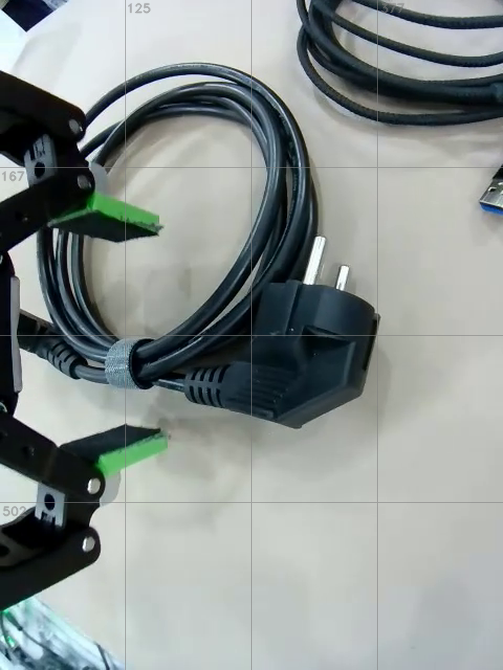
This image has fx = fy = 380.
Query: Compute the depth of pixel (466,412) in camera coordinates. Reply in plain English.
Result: Pixel (466,412) appears at a camera distance of 10.4 centimetres.
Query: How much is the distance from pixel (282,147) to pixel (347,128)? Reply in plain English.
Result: The vector from pixel (282,147) to pixel (347,128) has a length of 2.9 centimetres.
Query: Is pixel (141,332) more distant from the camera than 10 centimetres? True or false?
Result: true
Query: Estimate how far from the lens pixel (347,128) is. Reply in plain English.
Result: Relative to the camera, pixel (347,128) sits at a depth of 13.2 centimetres.
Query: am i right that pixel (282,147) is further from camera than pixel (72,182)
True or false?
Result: true
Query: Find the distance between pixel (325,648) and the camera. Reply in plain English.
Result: In camera coordinates, pixel (325,648) has a depth of 11.1 centimetres.
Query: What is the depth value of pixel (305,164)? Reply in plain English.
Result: Looking through the camera, pixel (305,164) is about 12.5 centimetres away.
